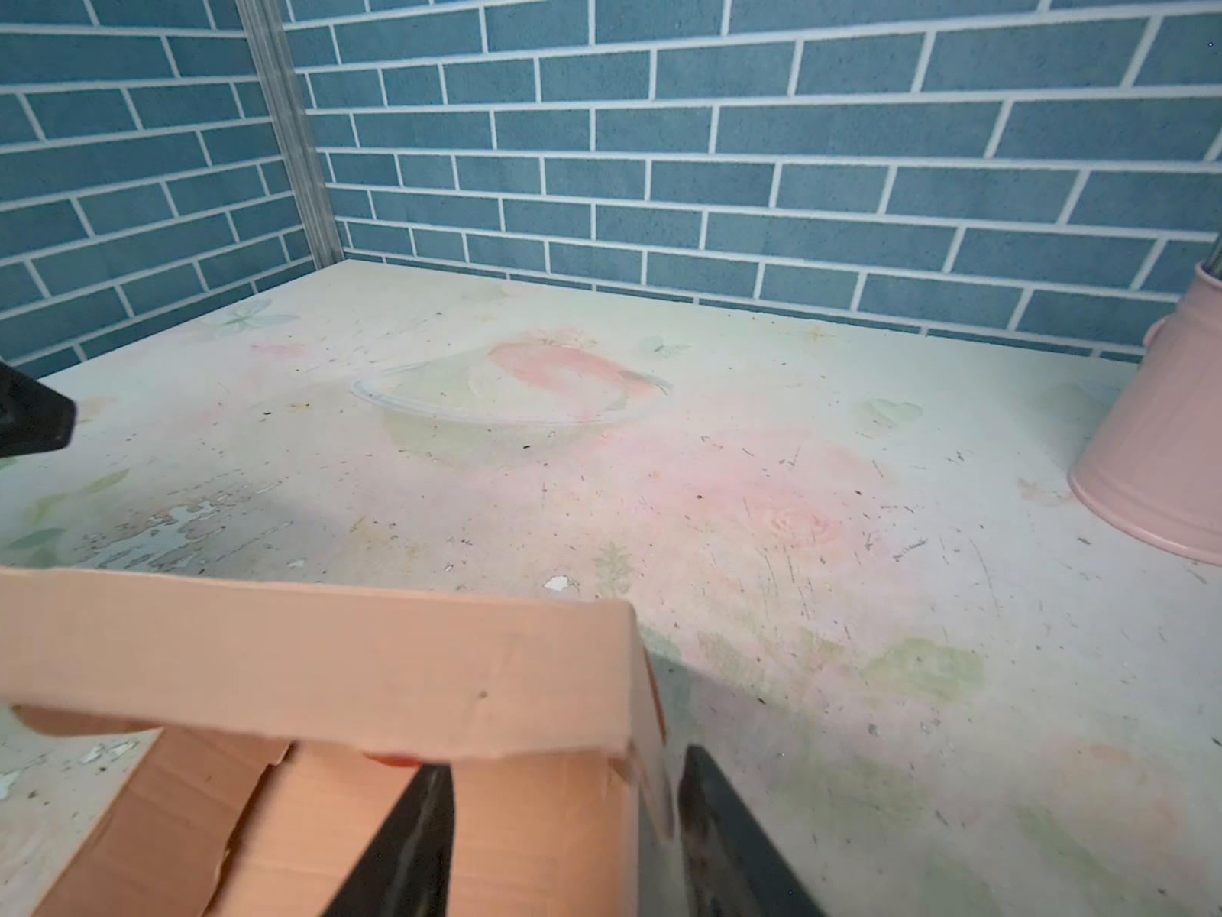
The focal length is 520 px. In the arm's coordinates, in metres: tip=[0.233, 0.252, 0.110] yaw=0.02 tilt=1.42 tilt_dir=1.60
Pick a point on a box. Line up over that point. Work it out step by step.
Box: at (8, 625)
Going straight down, the gripper lands at: (553, 775)
Offset right in the image ≈ -0.096 m
Offset up in the image ≈ 0.015 m
Image right, in the arm's axes = (cos(yaw), sin(yaw)) = (cos(0.02), sin(0.02)) = (1.000, 0.020)
Image up, in the arm's axes = (-sin(yaw), cos(yaw)) = (-0.020, 1.000)
Move = offset right * image right + offset up * image up = -0.096 * (1.000, 0.020) + 0.015 * (-0.020, 1.000) = (-0.096, 0.013) m
Target = tip + move = (0.233, 0.252) + (-0.096, 0.013) = (0.137, 0.265) m
Length of the move = sqrt((-0.096)^2 + 0.013^2) = 0.097 m
Already lined up (within 0.02 m)? 0.097 >= 0.02, so no
